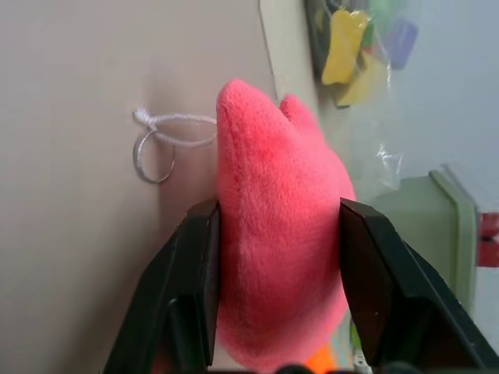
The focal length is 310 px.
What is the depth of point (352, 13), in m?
0.270
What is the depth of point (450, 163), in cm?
55.0
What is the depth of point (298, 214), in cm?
8.1
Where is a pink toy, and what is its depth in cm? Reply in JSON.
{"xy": [277, 248], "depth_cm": 8.0}
